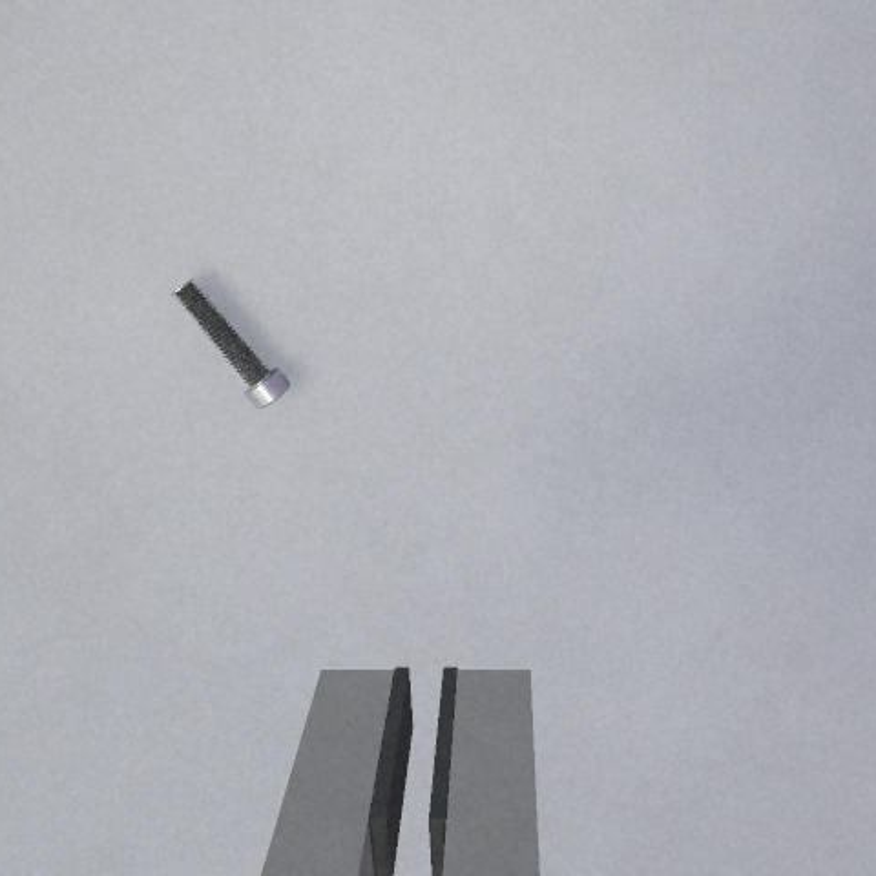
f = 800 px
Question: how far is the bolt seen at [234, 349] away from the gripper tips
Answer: Around 71 millimetres.

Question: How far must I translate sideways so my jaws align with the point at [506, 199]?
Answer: 11 millimetres to the right.

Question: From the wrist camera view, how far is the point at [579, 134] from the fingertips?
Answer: Around 90 millimetres.

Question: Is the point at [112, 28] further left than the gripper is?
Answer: Yes.

